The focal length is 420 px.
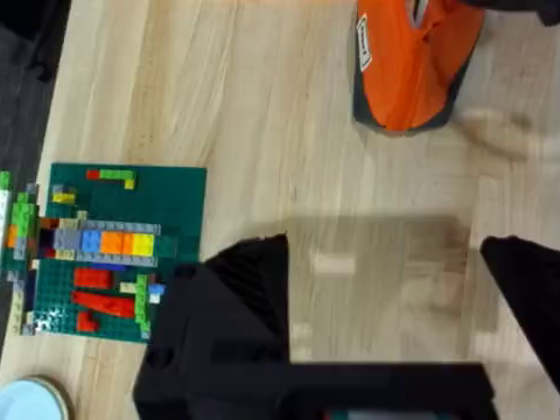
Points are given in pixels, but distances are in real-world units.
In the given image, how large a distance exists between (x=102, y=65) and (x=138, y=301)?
236 mm

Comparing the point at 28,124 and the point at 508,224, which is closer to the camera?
the point at 508,224

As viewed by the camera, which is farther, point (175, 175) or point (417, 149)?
point (175, 175)

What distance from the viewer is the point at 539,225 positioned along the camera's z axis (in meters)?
0.325

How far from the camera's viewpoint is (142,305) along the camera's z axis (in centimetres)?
35.4

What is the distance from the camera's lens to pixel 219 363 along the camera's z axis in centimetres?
13.1

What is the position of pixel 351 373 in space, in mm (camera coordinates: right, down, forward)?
(19, 44, 114)

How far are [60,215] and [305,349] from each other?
0.858 ft

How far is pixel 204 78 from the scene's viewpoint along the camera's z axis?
1.311ft

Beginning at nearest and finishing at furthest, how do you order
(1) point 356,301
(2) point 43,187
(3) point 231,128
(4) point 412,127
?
(4) point 412,127 → (1) point 356,301 → (3) point 231,128 → (2) point 43,187

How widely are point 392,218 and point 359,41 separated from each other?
14.3 cm

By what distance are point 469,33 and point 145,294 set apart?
1.055 ft

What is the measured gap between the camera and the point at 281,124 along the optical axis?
379 millimetres

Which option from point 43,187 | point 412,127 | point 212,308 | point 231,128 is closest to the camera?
point 212,308

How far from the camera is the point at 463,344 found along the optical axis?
32.8 centimetres

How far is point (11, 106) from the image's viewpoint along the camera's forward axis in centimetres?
150.7

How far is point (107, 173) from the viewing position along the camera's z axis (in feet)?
1.289

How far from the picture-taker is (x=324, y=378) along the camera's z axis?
4.48 inches

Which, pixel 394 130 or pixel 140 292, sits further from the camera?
pixel 140 292

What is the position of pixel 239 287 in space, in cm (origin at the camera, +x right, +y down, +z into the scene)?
(-1.6, 3.0, 16.7)

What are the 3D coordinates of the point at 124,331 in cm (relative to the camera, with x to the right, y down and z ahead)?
(-14.1, 11.0, 38.7)

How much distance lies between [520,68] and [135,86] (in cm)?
34.2

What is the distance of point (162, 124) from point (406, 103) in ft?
0.743
